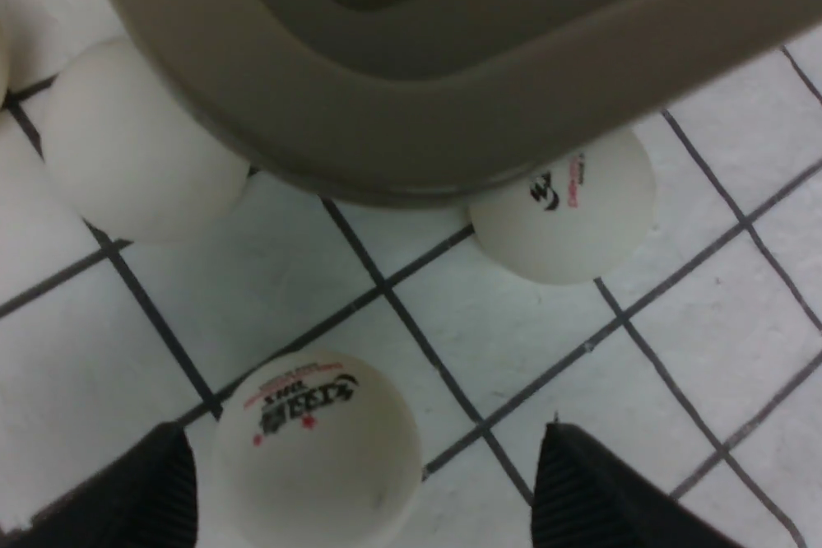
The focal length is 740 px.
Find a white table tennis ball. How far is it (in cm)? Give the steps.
Position in the image: (318, 448)
Edge pixels: (214, 459), (420, 459)
Size in pixels = 420 − 214 = 206 px
Actual size ≈ 3.8 cm
Distance = focal length × actual size / size in pixels = 740 × 3.8 / 206 = 13.7 cm
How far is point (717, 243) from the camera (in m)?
0.198
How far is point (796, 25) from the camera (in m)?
0.105
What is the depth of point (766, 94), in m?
0.214
